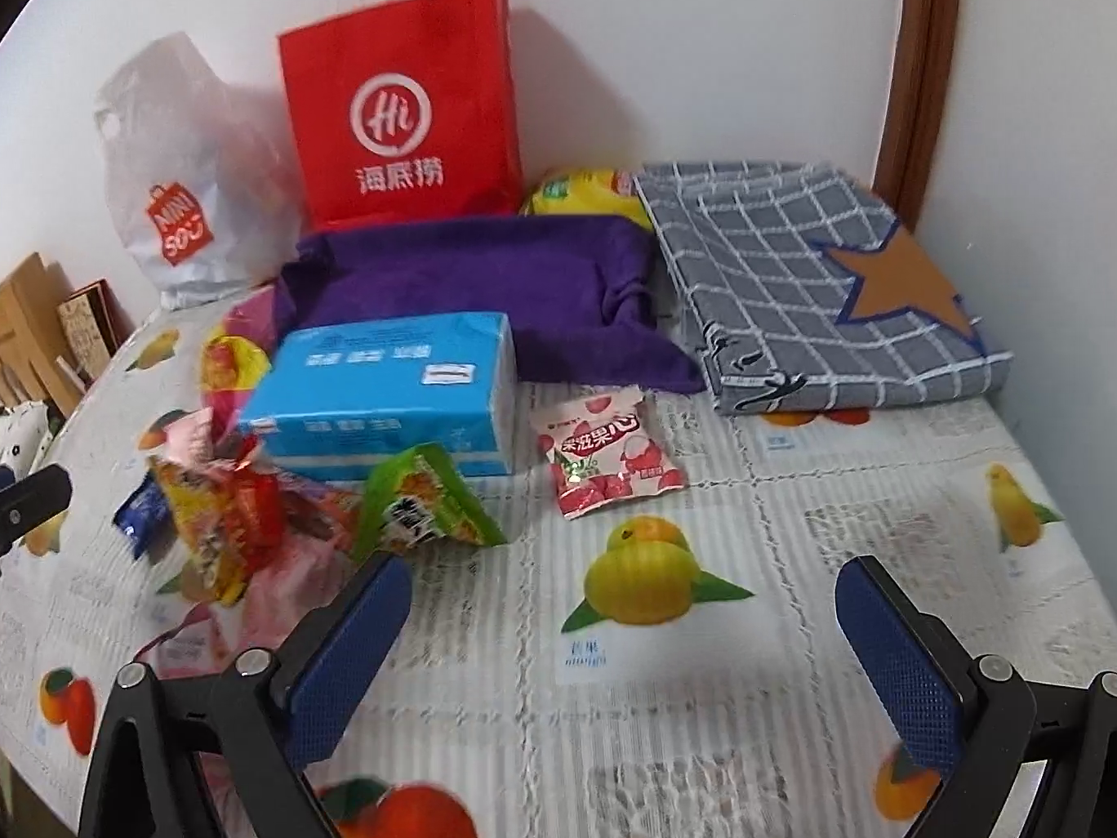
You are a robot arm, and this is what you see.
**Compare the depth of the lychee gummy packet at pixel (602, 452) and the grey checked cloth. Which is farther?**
grey checked cloth

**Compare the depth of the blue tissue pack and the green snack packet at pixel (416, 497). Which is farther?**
blue tissue pack

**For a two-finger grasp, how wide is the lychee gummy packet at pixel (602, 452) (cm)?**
5.7

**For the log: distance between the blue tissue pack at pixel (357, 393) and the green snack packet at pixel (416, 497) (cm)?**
7.6

